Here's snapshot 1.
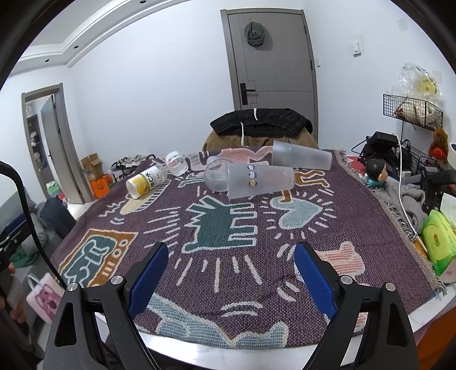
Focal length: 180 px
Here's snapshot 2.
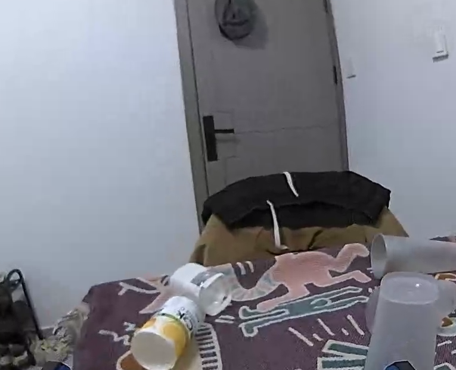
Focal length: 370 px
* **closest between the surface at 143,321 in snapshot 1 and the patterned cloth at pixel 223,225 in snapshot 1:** surface at 143,321 in snapshot 1
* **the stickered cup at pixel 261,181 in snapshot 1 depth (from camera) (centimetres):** 37.1
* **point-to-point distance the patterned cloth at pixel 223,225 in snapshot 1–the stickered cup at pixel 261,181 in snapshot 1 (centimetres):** 12.5
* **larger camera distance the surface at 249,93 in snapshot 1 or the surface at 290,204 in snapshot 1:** surface at 249,93 in snapshot 1
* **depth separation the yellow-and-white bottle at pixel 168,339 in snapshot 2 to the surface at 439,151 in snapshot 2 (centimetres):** 88.4
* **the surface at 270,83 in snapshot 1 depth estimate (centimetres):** 149.0
